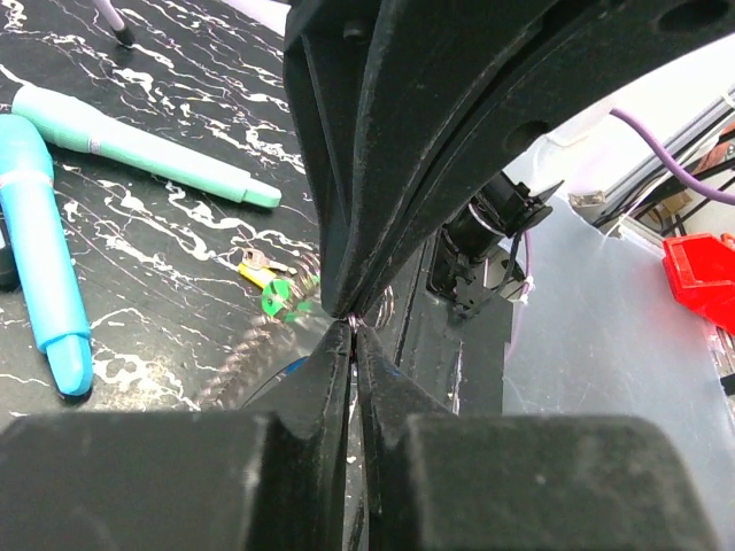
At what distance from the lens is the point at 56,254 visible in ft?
1.050

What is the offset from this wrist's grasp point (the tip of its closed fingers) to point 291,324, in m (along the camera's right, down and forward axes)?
(-0.059, 0.022, 0.256)

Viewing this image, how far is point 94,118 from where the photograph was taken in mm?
392

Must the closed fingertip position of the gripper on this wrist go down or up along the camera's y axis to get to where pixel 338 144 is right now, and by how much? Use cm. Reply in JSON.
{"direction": "up", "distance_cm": 5.3}

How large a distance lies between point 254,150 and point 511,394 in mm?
389

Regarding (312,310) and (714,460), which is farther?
(714,460)

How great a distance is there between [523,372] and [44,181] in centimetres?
48.6

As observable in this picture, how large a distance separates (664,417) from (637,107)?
1.476 feet

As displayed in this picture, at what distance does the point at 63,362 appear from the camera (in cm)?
29.0

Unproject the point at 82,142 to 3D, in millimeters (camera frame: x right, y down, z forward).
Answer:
(-243, -120, 391)

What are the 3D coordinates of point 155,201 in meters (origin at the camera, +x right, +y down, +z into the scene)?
(-0.190, -0.073, 0.417)

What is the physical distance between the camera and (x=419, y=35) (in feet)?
0.210

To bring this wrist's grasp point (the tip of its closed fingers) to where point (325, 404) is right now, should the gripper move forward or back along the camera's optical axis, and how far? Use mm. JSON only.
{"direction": "back", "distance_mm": 69}

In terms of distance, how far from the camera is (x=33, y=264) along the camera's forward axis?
0.309 metres

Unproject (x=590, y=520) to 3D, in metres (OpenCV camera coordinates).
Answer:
(0.015, 0.016, 0.029)

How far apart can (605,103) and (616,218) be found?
475 millimetres

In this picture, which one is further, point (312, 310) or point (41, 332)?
point (312, 310)

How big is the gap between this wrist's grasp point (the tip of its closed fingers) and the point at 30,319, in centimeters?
26.7

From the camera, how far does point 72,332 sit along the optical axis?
29.6cm

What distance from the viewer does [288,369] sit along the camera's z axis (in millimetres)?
377

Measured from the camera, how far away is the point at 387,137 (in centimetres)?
8.5

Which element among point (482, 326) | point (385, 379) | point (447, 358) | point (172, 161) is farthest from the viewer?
point (482, 326)

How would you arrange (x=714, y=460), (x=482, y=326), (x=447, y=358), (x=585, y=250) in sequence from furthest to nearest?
(x=585, y=250), (x=714, y=460), (x=482, y=326), (x=447, y=358)

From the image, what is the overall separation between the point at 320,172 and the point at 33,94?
378 millimetres

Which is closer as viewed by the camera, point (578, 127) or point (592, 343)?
point (578, 127)

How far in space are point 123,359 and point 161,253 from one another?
0.103 meters

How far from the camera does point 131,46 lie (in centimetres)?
52.6
